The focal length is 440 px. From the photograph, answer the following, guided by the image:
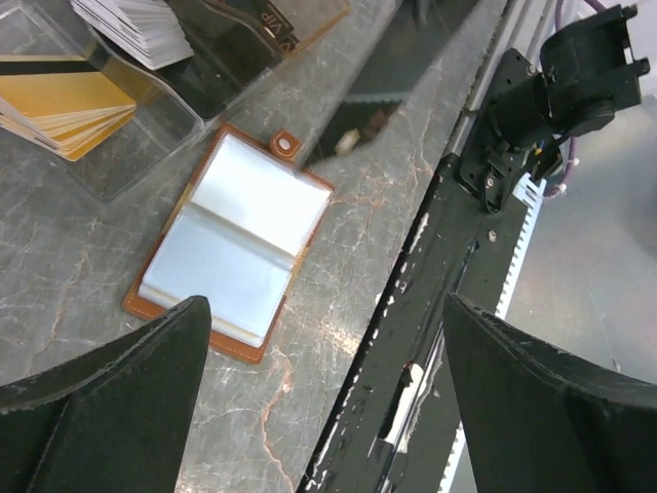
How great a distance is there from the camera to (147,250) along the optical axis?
1.021ft

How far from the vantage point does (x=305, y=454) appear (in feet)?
1.099

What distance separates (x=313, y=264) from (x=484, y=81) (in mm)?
298

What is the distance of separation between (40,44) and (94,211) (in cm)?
12.1

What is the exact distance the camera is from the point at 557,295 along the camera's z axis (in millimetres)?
484

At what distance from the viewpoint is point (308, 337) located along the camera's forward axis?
13.87 inches

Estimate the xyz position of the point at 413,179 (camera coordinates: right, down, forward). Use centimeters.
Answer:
(8.1, -6.4, 42.6)

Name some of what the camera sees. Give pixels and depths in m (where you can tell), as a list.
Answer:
- clear stand (160, 128)
- cards (42, 98): 0.254 m

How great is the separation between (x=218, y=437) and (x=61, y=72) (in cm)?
26.4

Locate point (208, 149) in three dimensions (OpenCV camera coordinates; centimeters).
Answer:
(-9.0, -7.3, 33.4)

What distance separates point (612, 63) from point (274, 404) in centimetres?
37.8

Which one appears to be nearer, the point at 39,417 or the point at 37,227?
the point at 39,417

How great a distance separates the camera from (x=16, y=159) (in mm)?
286

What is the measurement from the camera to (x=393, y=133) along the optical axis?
426mm

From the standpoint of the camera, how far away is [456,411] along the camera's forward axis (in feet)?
1.303

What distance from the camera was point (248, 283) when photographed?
325 mm

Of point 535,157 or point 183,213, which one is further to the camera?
point 535,157

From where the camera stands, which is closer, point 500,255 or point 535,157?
point 500,255
